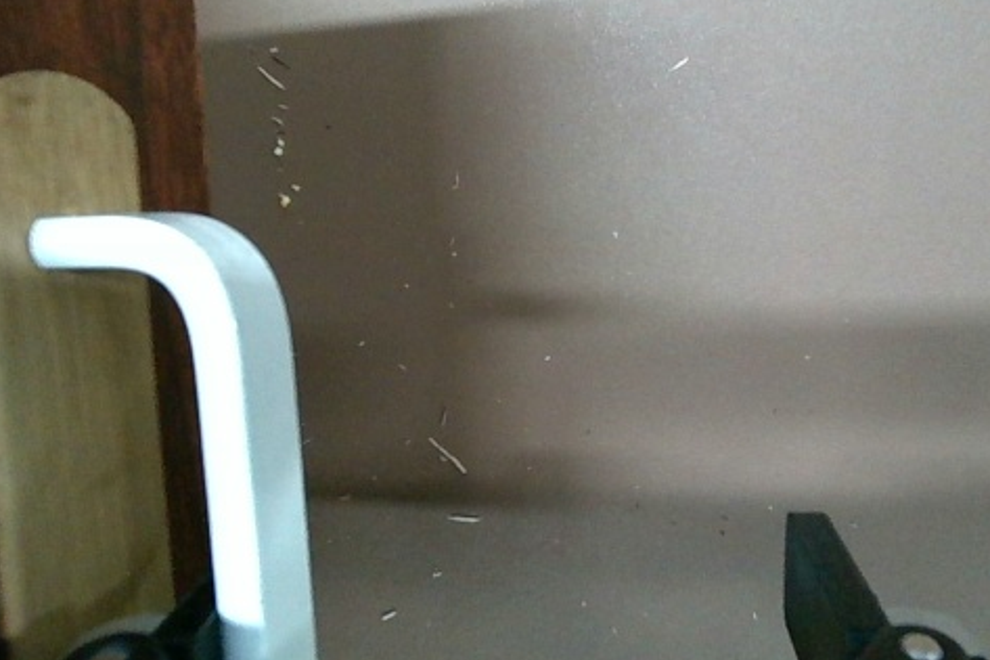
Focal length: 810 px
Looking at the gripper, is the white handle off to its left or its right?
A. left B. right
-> A.
